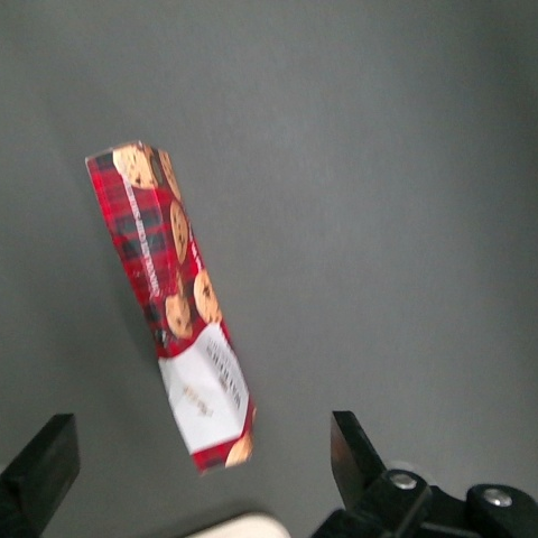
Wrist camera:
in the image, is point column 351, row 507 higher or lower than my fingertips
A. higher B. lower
B
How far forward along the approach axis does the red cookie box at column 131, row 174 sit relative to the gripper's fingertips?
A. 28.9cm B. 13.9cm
B
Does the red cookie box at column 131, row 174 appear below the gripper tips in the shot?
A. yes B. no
B
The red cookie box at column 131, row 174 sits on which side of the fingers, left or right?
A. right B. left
B
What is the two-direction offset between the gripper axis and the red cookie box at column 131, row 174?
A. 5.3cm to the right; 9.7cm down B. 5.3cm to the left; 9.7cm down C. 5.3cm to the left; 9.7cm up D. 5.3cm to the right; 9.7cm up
C
